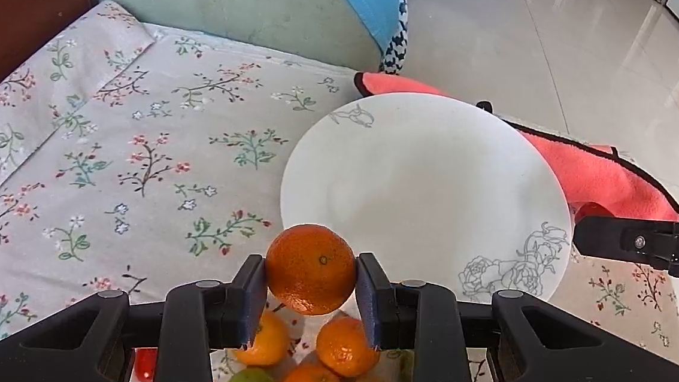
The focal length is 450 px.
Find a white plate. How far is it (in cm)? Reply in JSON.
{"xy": [428, 182], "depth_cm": 32.4}
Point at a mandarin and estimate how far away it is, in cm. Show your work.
Position in the image: (312, 272)
Endpoints: (272, 242), (349, 296)
Apparent span = √((349 - 272)² + (296 - 242)²) = 94 px
Actual span ≈ 3.1 cm
Distance from the camera = focal length · actual span / apparent span = 450 · 3.1 / 94 = 14.8 cm
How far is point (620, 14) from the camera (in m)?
1.792
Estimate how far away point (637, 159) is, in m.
0.971
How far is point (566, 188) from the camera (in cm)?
30.5
